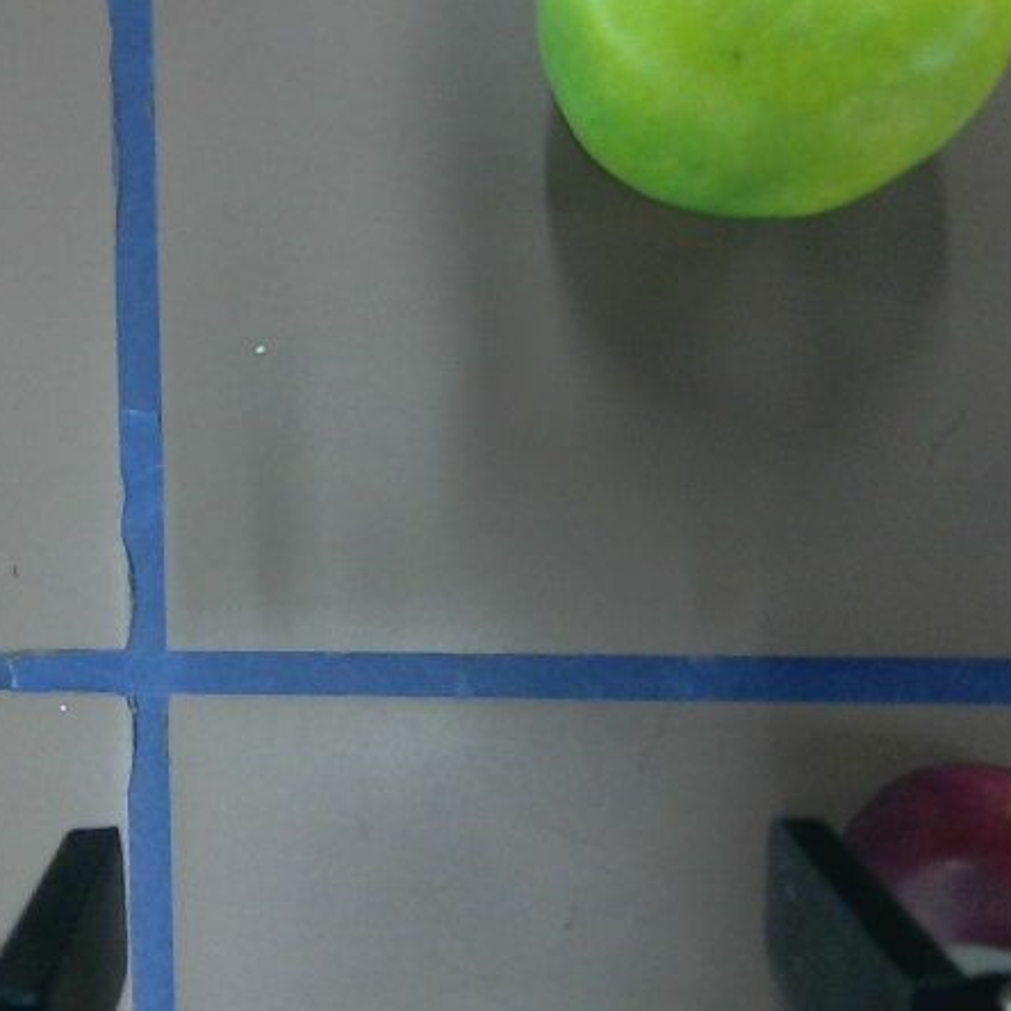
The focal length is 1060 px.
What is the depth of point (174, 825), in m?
0.242
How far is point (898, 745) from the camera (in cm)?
22.4
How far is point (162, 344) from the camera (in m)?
0.236
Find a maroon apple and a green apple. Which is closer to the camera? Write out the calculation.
Maroon apple: at (989, 852), depth: about 17.6 cm
Green apple: at (784, 55), depth: about 15.6 cm
Depths: 15.6 < 17.6
Closer to the camera: green apple
